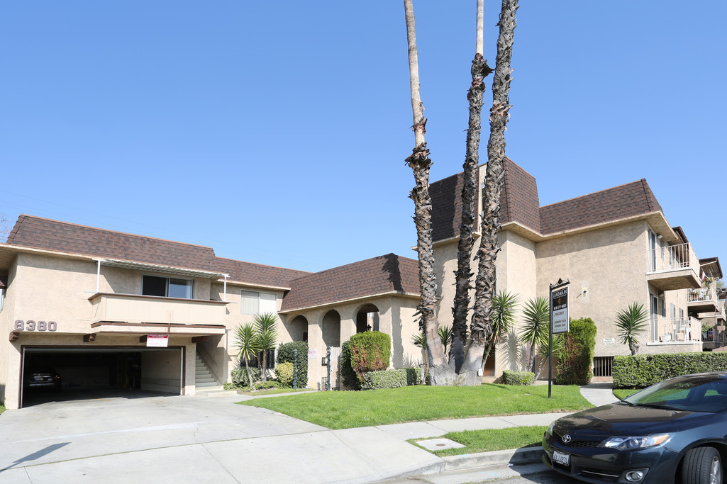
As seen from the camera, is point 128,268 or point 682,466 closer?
point 682,466

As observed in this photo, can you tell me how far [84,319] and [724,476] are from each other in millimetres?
19365

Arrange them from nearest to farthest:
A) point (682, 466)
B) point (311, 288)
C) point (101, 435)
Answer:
1. point (682, 466)
2. point (101, 435)
3. point (311, 288)

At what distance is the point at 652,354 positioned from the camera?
16.0m

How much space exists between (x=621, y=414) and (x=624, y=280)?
1538 cm

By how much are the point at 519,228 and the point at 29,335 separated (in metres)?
19.2

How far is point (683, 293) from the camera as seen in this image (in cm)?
2906

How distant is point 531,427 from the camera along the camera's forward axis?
975 centimetres

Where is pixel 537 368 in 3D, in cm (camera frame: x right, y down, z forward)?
(724, 529, 2103)

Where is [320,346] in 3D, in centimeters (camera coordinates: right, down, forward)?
(-213, 515, 2485)

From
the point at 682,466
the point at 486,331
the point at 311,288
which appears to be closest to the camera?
the point at 682,466

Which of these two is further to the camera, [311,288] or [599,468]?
[311,288]

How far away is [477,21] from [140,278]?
1671 cm

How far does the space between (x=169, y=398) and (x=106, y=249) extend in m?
6.25

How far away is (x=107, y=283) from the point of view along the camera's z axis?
771 inches

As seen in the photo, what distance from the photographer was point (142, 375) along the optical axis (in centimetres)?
2532

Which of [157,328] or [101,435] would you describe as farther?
[157,328]

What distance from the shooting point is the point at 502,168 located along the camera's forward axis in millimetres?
17947

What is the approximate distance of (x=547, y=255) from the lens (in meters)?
23.3

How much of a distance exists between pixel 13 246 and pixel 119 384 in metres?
14.3

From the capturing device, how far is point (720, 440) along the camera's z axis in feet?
19.3

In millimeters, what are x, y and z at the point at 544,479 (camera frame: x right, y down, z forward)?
(2490, 3271, 6935)

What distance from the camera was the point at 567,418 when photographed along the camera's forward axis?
282 inches
